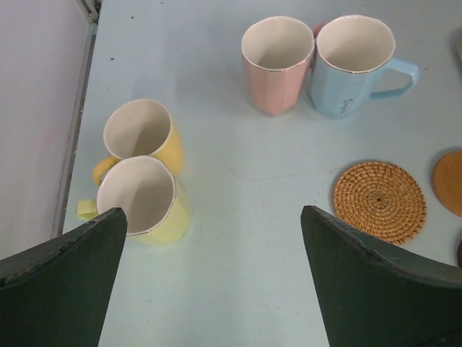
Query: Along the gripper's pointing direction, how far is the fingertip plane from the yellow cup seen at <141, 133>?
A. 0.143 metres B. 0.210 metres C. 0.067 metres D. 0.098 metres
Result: B.
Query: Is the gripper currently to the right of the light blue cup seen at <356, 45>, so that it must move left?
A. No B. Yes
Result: A.
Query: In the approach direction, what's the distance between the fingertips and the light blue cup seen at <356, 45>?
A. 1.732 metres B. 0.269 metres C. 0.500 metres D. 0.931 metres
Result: B.
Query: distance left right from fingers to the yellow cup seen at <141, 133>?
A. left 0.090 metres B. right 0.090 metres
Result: A.
